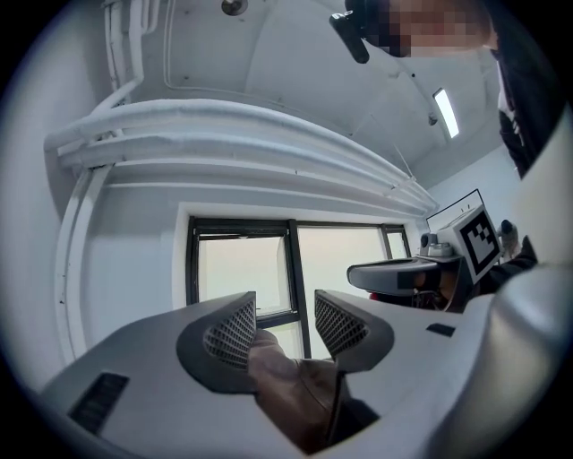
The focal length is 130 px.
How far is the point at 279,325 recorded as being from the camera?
102.6 centimetres

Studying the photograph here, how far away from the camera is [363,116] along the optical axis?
1491 mm

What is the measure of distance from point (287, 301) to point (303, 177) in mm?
1121

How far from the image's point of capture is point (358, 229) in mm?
1782

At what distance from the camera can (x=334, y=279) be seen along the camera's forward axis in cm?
138.2

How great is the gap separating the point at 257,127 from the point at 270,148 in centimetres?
18.0

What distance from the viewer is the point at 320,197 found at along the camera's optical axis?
124.1 centimetres

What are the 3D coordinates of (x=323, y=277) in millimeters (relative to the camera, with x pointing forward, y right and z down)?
(1337, 392, 514)

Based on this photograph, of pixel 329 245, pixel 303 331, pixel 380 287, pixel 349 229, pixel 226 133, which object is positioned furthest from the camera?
pixel 349 229

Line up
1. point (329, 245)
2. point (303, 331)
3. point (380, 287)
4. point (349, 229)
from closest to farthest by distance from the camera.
point (380, 287) < point (303, 331) < point (329, 245) < point (349, 229)

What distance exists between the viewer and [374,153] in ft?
2.866

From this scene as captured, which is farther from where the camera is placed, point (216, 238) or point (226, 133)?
point (216, 238)

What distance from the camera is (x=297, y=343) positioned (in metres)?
1.022

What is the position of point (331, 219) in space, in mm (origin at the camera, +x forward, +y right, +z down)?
(1454, 507, -101)

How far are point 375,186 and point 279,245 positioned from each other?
3.787 feet

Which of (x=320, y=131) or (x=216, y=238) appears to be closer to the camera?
(x=320, y=131)

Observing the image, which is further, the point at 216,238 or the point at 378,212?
the point at 378,212

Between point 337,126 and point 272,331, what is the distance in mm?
2693

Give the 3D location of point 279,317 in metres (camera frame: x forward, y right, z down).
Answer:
(1.021, -0.053, 0.758)

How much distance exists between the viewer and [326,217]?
138.1 centimetres

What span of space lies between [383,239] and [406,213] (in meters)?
0.778

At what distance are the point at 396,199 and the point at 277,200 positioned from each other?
1742 mm

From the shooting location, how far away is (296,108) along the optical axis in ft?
4.733
